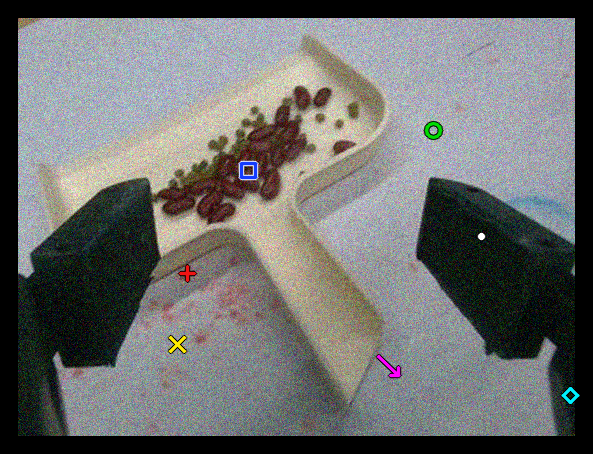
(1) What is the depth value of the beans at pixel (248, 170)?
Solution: roughly 7.7 inches
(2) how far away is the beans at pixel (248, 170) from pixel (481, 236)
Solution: roughly 5.2 inches
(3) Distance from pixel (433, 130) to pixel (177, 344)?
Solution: roughly 6.4 inches
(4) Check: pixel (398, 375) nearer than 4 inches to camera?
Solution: no
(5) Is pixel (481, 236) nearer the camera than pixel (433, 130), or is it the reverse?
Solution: pixel (481, 236)
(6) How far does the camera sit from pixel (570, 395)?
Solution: roughly 2.6 inches
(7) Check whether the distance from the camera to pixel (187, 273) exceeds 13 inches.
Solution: no
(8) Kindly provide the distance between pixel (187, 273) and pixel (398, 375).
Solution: roughly 3.8 inches
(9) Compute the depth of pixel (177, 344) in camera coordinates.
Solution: roughly 6.0 inches
